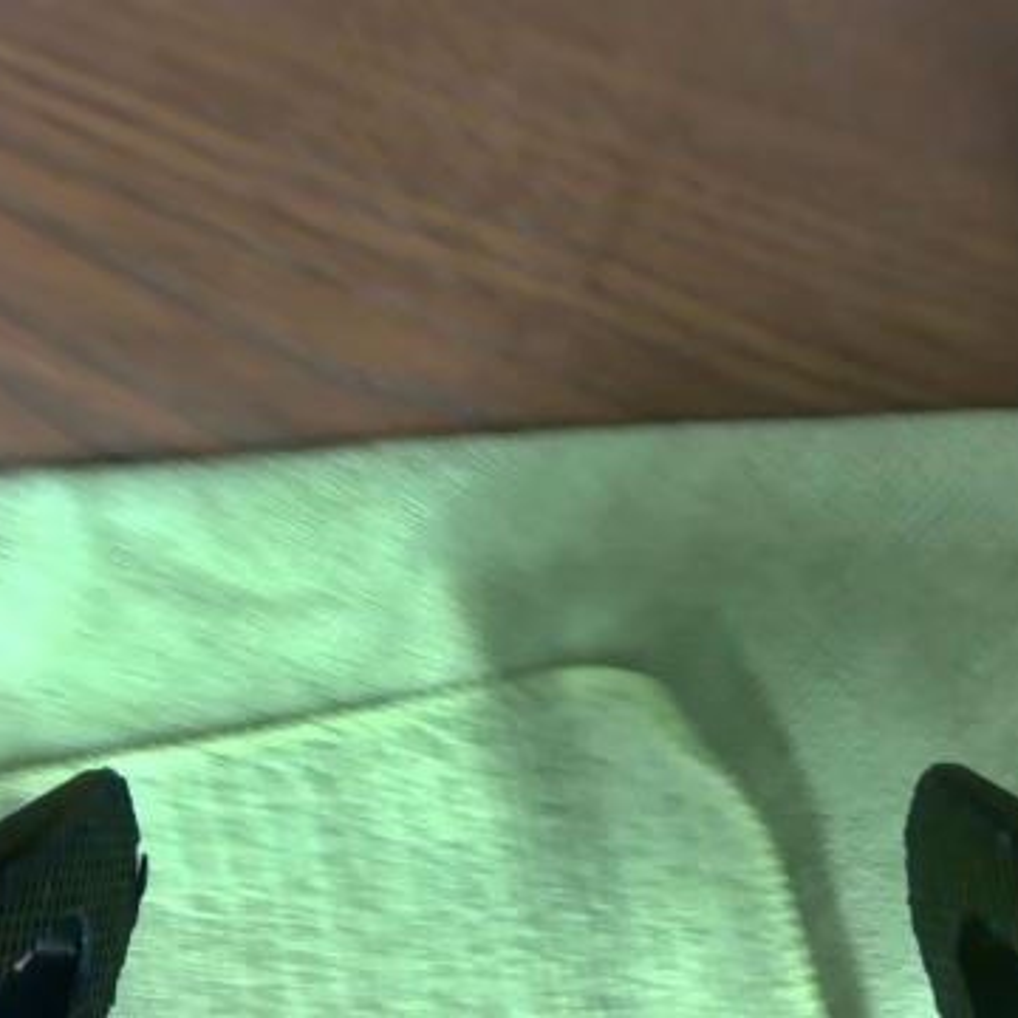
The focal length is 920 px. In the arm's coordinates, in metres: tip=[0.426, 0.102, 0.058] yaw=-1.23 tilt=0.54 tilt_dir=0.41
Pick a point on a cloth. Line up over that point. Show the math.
Cloth: at (527, 691)
Where the gripper would land: (525, 743)
Offset right in the picture ≈ 0.000 m
Offset up in the picture ≈ 0.009 m
Picture right, in the arm's axes = (cos(yaw), sin(yaw)) = (cos(-1.23), sin(-1.23)) = (0.334, -0.942)
Picture up, in the arm's axes = (-sin(yaw), cos(yaw)) = (0.942, 0.334)
Move = offset right * picture right + offset up * picture up = 0.000 * (0.334, -0.942) + 0.009 * (0.942, 0.334) = (0.008, 0.003) m
Goal = tip + move = (0.426, 0.102) + (0.008, 0.003) = (0.434, 0.105) m
Length of the move = sqrt(0.008^2 + 0.003^2) = 0.009 m
Lined up before moving (within 0.02 m)? 0.009 < 0.02, so yes
